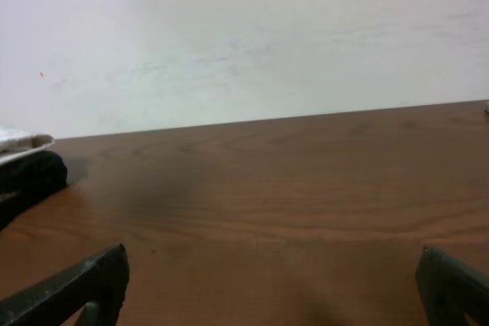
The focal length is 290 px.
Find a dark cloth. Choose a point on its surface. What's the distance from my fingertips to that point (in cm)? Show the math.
Where the fingertips would meet: at (271, 269), depth ≈ 9.5 cm
Dark cloth: at (32, 177), depth ≈ 48.3 cm
Forward = object depth - fingertip depth = 48.3 - 9.5 = 38.8 cm
Right of the fingertips ≈ -39.8 cm
Down from the fingertips ≈ -1.0 cm
Straight-line distance = sqrt(forward^2 + right^2 + down^2) = sqrt(38.8^2 + (-39.8)^2 + (-1.0)^2) = 55.6 cm
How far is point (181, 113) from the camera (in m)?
0.667
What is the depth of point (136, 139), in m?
0.674
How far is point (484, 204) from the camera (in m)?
0.322
